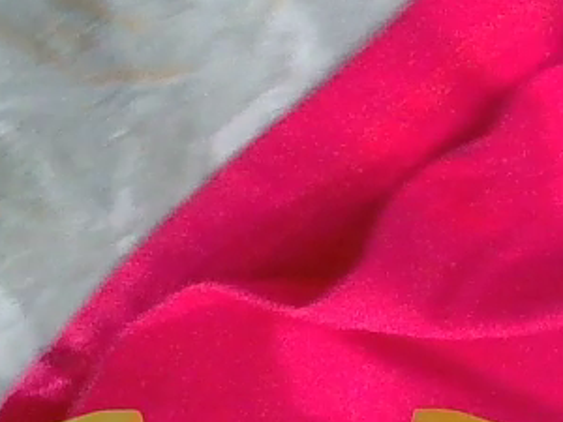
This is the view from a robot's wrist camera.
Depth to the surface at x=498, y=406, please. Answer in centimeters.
Approximately 18.8 centimeters.
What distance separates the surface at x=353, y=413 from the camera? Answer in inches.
6.9 inches or so.
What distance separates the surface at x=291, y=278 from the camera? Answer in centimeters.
About 16.2 centimeters from the camera.
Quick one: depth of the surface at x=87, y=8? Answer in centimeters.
It's 13.8 centimeters away.
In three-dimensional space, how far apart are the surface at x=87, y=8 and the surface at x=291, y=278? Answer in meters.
Looks like 0.070 meters.
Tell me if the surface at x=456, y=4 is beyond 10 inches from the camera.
No
